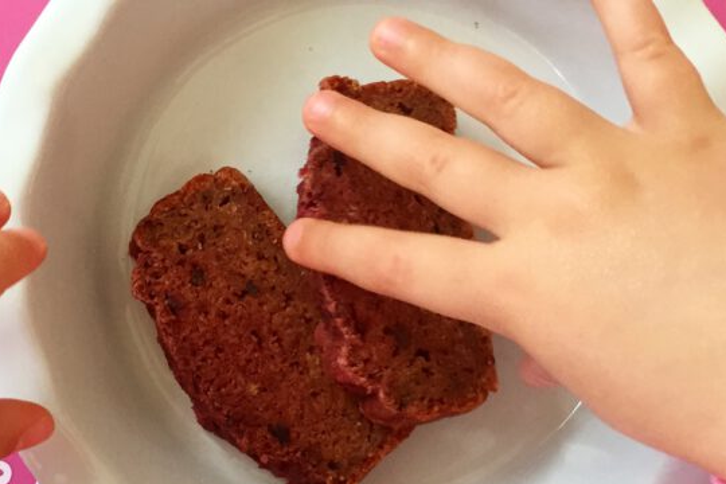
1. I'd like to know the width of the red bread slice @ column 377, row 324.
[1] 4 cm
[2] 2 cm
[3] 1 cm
[1]
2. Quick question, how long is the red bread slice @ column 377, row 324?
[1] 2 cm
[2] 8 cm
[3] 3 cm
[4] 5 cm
[2]
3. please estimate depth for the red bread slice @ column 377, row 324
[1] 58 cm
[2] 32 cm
[2]
